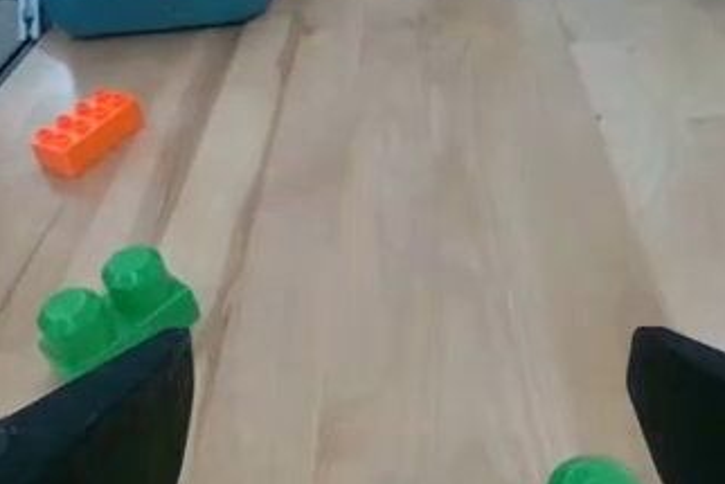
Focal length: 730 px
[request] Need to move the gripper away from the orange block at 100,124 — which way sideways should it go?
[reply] Right.
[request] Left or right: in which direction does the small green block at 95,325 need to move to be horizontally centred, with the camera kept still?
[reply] Right.
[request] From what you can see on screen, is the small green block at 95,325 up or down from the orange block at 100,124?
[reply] Down.
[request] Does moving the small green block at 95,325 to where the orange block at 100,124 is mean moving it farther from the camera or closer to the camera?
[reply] Farther.
